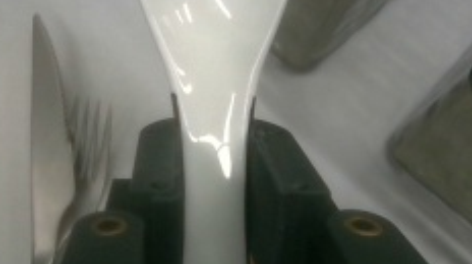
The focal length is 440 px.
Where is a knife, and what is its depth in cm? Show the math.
Position in the image: (51, 153)
Edges: (31, 146), (72, 146)
Size in pixels = 72 − 31 = 41 px
Actual size ≈ 2.0 cm
Distance = focal length × actual size / size in pixels = 440 × 2.0 / 41 = 21.5 cm
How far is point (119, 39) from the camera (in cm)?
24.0
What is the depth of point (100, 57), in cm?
23.7
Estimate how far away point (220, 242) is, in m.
0.088
